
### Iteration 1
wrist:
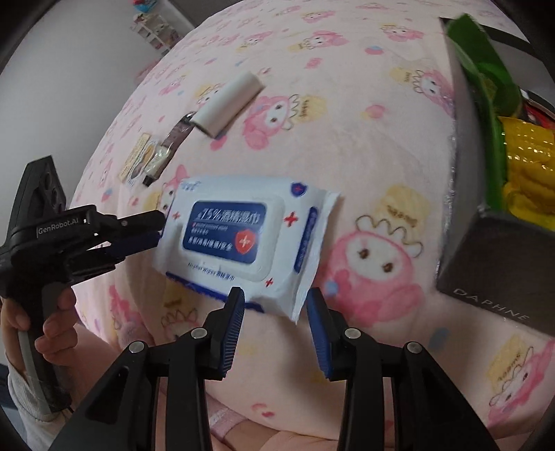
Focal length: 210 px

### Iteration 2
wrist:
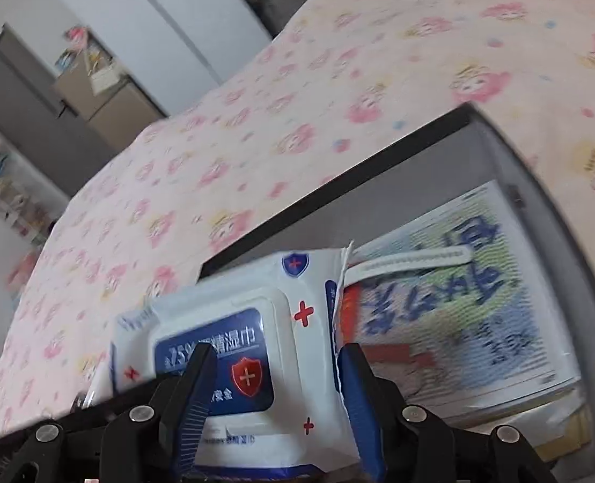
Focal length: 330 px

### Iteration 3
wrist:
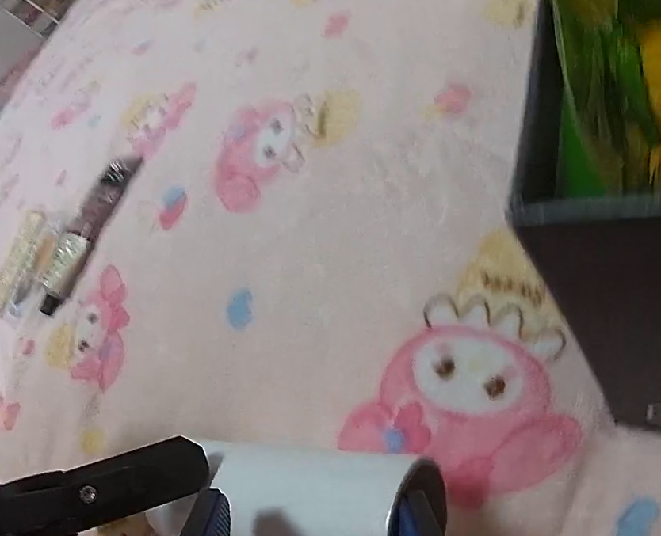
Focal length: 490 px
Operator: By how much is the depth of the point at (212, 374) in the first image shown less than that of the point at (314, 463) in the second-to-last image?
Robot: 5 centimeters.
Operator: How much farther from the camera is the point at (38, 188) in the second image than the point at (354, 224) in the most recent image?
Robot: 207 centimeters.
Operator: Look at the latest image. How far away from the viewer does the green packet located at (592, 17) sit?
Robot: About 10 centimeters.
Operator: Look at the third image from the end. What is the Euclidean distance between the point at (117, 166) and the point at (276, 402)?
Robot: About 51 centimeters.
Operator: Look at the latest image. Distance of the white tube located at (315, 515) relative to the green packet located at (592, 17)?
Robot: About 15 centimeters.
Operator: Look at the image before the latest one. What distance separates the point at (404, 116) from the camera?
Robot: About 39 centimeters.
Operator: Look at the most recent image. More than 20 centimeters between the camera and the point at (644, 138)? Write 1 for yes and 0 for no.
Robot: 0
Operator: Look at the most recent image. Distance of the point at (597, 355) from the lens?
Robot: About 11 centimeters.
